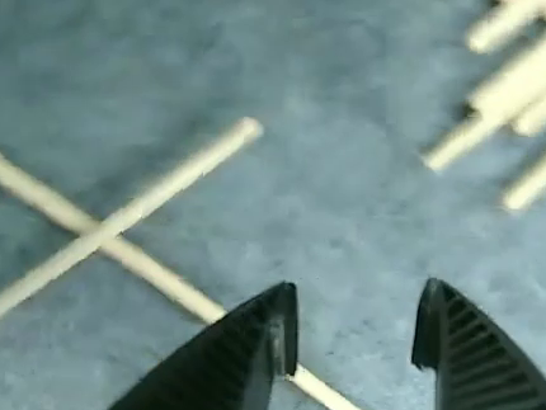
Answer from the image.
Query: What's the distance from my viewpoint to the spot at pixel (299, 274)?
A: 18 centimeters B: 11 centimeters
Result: A
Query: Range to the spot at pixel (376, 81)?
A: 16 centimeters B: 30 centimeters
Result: A
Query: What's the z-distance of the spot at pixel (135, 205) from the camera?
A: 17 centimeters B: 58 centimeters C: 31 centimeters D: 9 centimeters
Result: A
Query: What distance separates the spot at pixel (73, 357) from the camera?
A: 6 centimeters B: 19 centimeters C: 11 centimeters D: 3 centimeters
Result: B
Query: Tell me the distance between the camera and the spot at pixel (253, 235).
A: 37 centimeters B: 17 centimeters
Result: B
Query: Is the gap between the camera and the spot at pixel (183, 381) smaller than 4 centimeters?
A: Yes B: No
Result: B
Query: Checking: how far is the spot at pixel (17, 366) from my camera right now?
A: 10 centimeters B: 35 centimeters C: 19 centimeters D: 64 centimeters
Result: C
